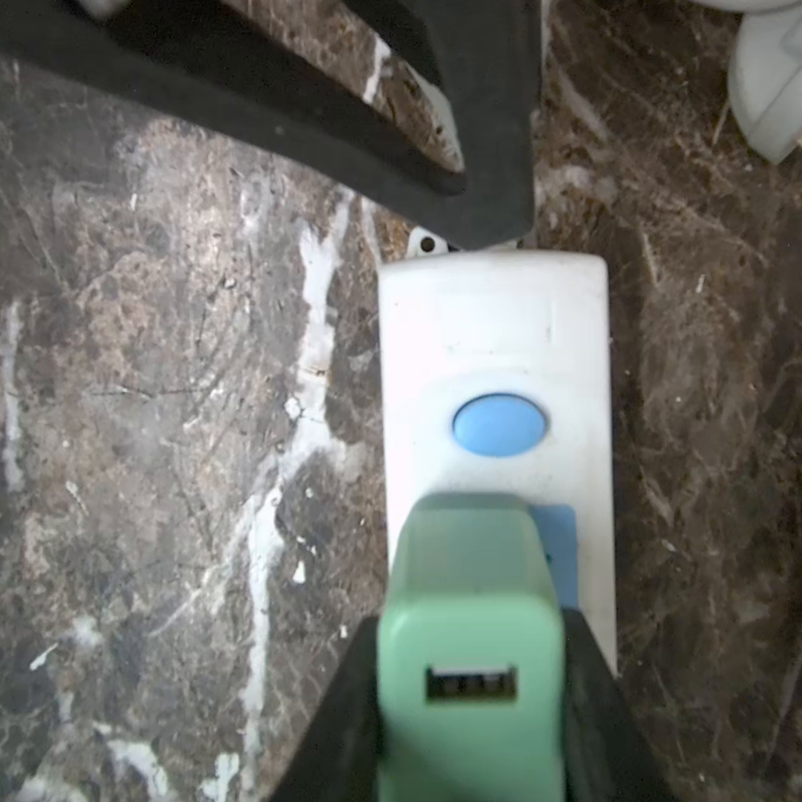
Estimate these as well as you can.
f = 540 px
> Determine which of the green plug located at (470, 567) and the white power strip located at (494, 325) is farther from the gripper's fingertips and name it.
white power strip
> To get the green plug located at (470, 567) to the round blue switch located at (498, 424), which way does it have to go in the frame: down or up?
up
